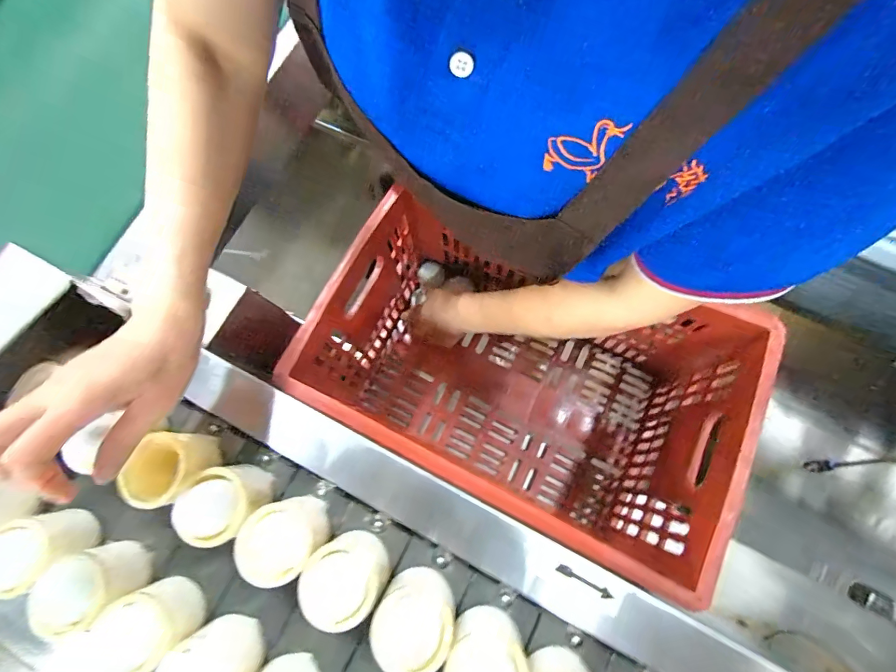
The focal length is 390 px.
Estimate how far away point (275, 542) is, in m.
0.312
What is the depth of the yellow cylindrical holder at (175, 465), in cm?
35.7
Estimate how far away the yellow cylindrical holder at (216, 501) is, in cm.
35.2
